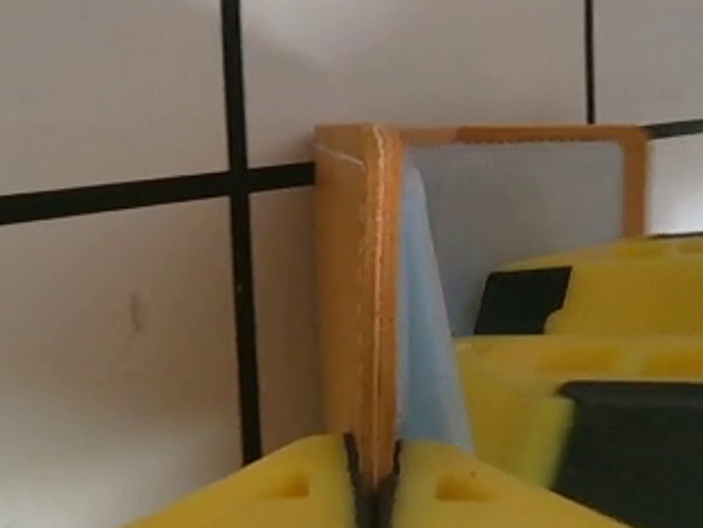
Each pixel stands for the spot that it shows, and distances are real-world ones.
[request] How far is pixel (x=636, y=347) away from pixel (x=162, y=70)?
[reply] 7.7 centimeters
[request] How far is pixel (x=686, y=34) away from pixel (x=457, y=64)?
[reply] 9.3 centimeters
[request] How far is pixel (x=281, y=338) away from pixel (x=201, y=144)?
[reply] 3.6 centimeters
